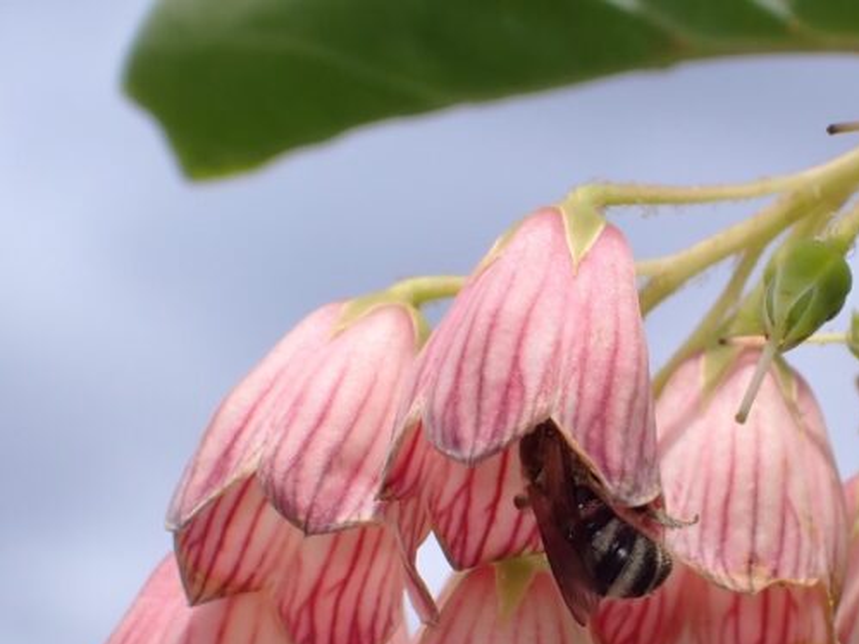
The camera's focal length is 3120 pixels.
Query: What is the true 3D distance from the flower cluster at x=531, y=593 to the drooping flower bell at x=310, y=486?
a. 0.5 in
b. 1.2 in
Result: a
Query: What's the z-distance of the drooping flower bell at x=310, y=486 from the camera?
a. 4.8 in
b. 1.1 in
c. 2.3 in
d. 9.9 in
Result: a
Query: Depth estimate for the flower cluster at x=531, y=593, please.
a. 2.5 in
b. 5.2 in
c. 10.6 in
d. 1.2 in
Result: b
